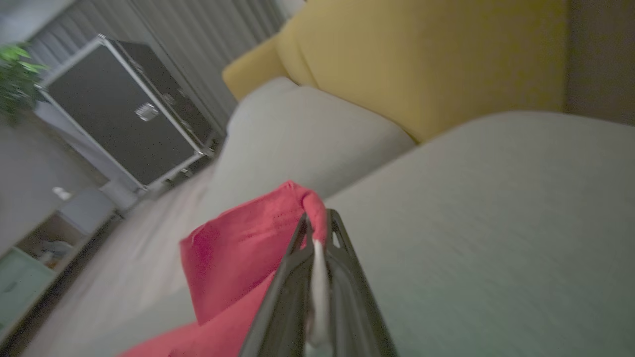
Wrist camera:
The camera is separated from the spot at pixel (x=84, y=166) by 2.6 m.
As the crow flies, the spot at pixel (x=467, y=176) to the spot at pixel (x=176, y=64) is 3.6 m.
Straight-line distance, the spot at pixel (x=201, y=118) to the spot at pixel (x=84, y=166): 1.3 m.
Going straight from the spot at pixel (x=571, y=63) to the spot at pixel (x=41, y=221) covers 3.1 m.
